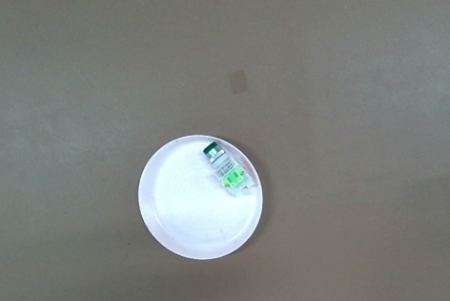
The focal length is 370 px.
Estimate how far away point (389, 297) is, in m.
0.571
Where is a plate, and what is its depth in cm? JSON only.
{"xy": [192, 215], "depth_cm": 56.4}
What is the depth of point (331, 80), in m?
0.527
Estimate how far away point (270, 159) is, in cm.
54.8
